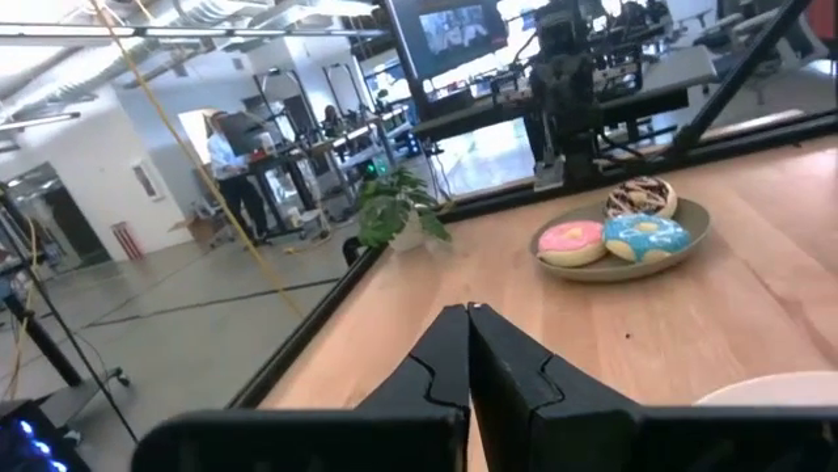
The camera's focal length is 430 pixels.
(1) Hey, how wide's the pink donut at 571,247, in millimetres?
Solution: In reality, the pink donut at 571,247 is 69 millimetres wide.
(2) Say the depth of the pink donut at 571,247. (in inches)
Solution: The z-distance from the camera to the pink donut at 571,247 is 18.7 inches.
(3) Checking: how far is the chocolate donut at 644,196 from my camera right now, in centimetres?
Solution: The camera sees the chocolate donut at 644,196 at a depth of 52.2 centimetres.
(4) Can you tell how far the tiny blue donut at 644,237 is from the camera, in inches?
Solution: From the lens, the tiny blue donut at 644,237 is about 17.1 inches away.
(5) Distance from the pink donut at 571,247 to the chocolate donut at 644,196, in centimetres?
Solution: The vector from the chocolate donut at 644,196 to the pink donut at 571,247 has a length of 13.3 centimetres.
